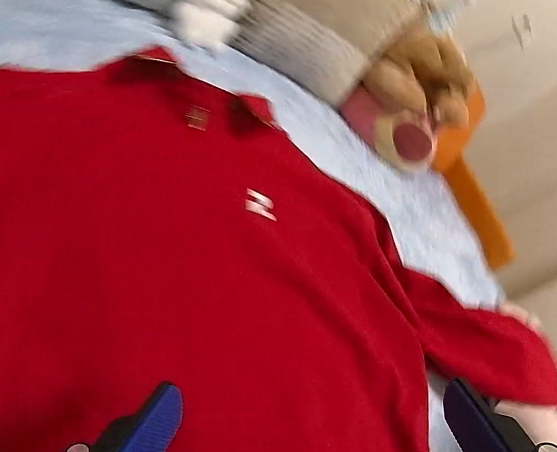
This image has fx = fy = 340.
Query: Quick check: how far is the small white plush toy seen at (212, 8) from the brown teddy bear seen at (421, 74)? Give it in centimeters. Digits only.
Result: 52.8
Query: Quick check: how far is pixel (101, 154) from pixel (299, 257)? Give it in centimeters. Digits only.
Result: 19.4
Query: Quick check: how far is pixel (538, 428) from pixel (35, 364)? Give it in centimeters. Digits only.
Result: 58.8
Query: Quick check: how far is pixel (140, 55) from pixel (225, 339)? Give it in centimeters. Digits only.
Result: 31.0
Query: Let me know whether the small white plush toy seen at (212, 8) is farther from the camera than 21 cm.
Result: yes
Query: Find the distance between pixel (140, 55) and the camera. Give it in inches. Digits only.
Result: 12.4
